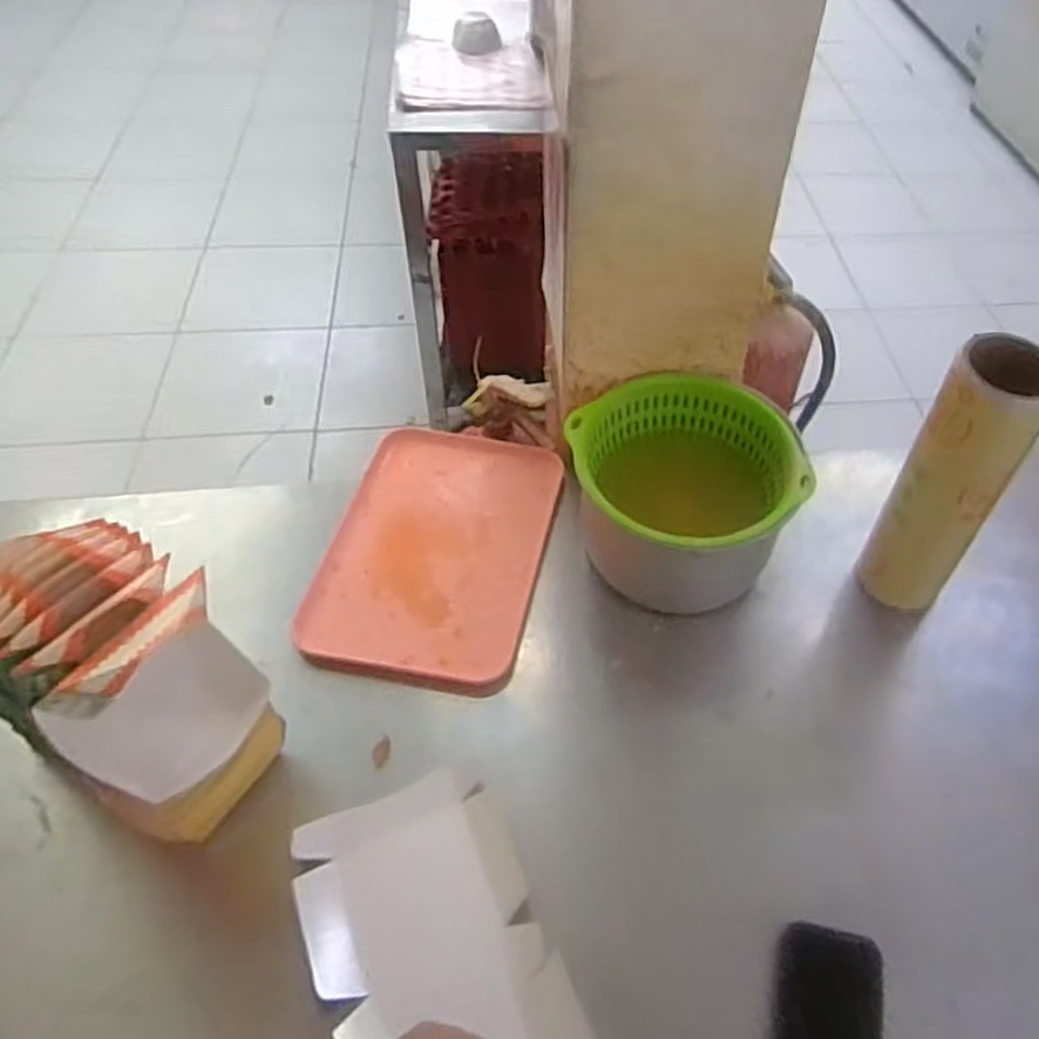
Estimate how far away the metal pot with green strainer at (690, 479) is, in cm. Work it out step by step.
Edges: (574, 478), (815, 478)
True span ≈ 25.3 cm
Apparent span = 815 − 574 = 241 px
Focal length ≈ 850 px
Depth = focal length × true span / apparent span = 850 × 25.3 / 241 = 89.2 cm
